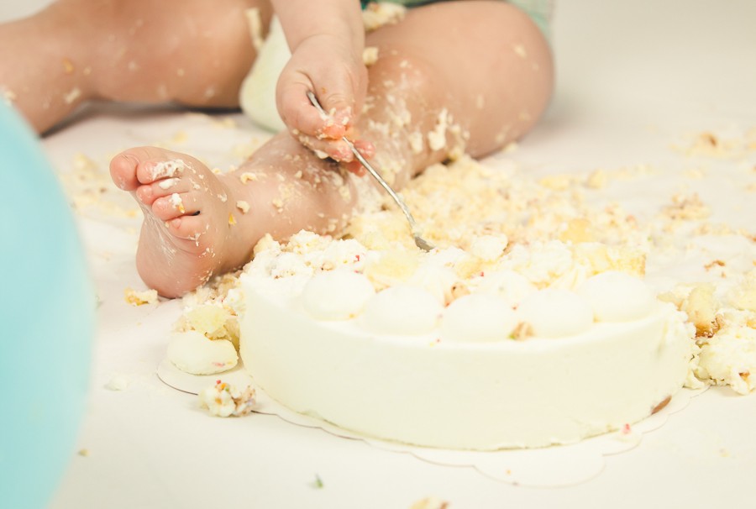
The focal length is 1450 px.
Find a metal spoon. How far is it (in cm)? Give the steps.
Position in the image: (383, 182)
Edges: (309, 91), (432, 248)
Apparent size = sqrt((432 - 309)^2 + (248 - 91)^2) = 199 px
Actual size: about 11.9 cm
Distance from the camera = focal length * actual size / apparent size = 1450 * 11.9 / 199 = 86.7 cm
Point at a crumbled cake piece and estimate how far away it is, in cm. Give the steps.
Position in the image: (228, 400)
Edges: (198, 396), (254, 402)
Apparent size = sqrt((254 - 198)^2 + (402 - 396)^2) = 56 px
Actual size: about 2.8 cm
Distance from the camera = focal length * actual size / apparent size = 1450 * 2.8 / 56 = 72.5 cm
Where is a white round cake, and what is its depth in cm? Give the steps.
Position in the image: (457, 341)
Edges: (242, 324), (689, 358)
Apparent size = sqrt((689 - 242)^2 + (358 - 324)^2) = 448 px
Actual size: about 21.2 cm
Distance from the camera = focal length * actual size / apparent size = 1450 * 21.2 / 448 = 68.6 cm
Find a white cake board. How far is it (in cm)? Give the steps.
Position in the image: (485, 464)
Edges: (161, 380), (640, 443)
Apparent size = sqrt((640 - 161)^2 + (443 - 380)^2) = 483 px
Actual size: about 22.6 cm
Distance from the camera = focal length * actual size / apparent size = 1450 * 22.6 / 483 = 67.8 cm
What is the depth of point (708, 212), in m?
0.965
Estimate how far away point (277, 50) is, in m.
1.091
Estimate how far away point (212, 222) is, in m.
0.787
